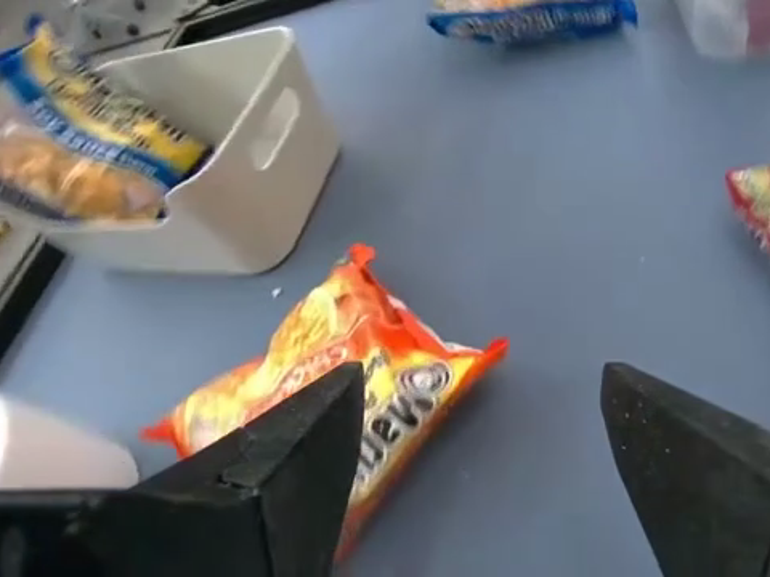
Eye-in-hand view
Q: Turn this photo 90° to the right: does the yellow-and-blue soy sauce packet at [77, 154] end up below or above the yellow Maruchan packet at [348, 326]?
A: above
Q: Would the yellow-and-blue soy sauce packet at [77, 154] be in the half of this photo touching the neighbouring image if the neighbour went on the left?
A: yes
